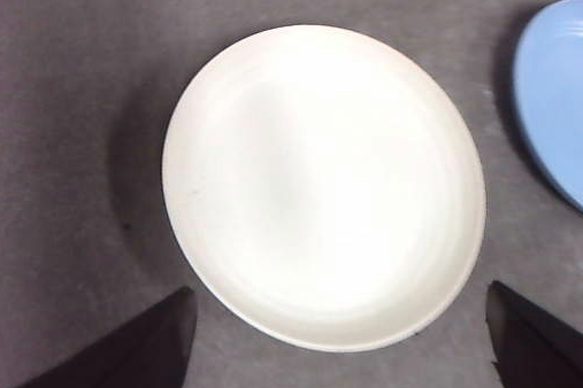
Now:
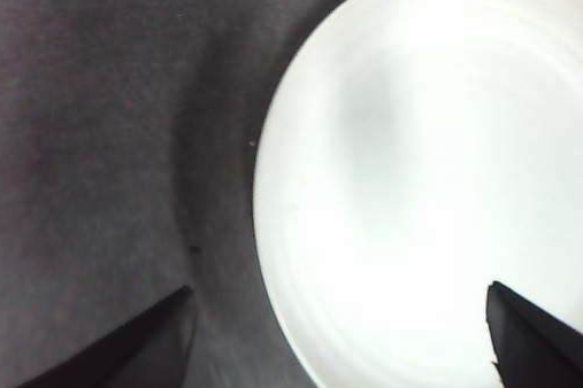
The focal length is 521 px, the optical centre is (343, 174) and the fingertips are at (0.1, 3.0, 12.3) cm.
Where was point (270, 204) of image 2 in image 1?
[177, 190]
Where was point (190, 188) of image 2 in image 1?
[121, 186]
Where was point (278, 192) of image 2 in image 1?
[183, 182]
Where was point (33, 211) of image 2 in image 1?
[12, 206]
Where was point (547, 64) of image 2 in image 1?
[374, 92]
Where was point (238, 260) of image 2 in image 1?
[159, 232]
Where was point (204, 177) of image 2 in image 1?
[131, 178]
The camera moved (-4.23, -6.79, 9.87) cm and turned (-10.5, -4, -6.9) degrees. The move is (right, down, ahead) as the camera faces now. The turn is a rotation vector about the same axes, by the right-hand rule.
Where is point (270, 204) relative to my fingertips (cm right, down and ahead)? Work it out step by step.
In image 1: (177, 190)
Lens distortion: small
With the camera's turn undone = (177, 190) rotated by (10.5, 4, 6.9) degrees = (219, 77)
Shift in y = 77 - 204 = -127 px
Pixels from centre = 77 - 174 = -97 px
Depth = (focal length * move down - pixels from centre * move ahead) / shift = (521 * (-6.79) - (-97) * 9.87) / (-127) = (-3537.59 - (-957.39)) / (-127) = -2580.2 / (-127) = 20.3 cm
Right of the camera = (x - centre x) * depth / focal length = (270 - 343) * 20.3 / 521 = -2.8 cm
Down from the camera = (y - centre y) * depth / focal length = (204 - 174) * 20.3 / 521 = 1.2 cm
From the fingertips = (right, down, depth) - fingertips = (-2.8, 1.2, 20.3) - (0.1, 3.0, 12.3) = (-2.9, -1.8, 8.0) cm
Between the fingers? no
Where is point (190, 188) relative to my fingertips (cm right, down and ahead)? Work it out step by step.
In image 1: (121, 186)
Lens distortion: small
With the camera's turn undone = (121, 186) rotated by (10.5, 4, 6.9) degrees = (165, 66)
Shift in y = 66 - 188 = -122 px
Pixels from centre = 66 - 174 = -108 px
Depth = (focal length * move down - pixels from centre * move ahead) / shift = (521 * (-6.79) - (-108) * 9.87) / (-122) = (-3537.59 - (-1065.96)) / (-122) = -2471.63 / (-122) = 20.3 cm
Right of the camera = (x - centre x) * depth / focal length = (190 - 343) * 20.3 / 521 = -6.0 cm
Down from the camera = (y - centre y) * depth / focal length = (188 - 174) * 20.3 / 521 = 0.5 cm
From the fingertips = (right, down, depth) - fingertips = (-6.0, 0.5, 20.3) - (0.1, 3.0, 12.3) = (-6.1, -2.5, 8.0) cm
Between the fingers? no
